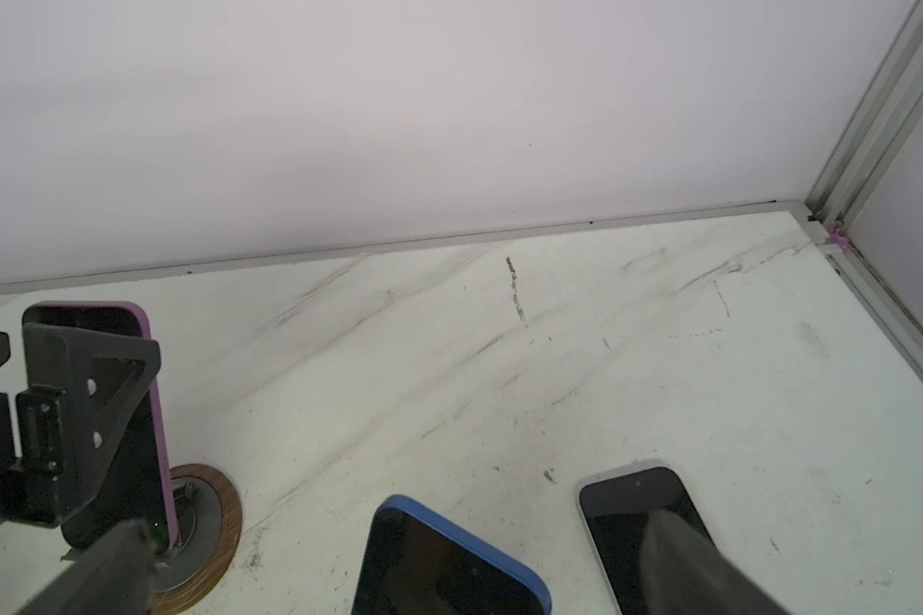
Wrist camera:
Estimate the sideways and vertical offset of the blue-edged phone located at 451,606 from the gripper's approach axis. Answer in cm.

Move the gripper 2.2 centimeters to the right and 10.8 centimeters down.

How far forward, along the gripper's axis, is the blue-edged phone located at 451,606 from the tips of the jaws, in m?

Approx. 0.055 meters.

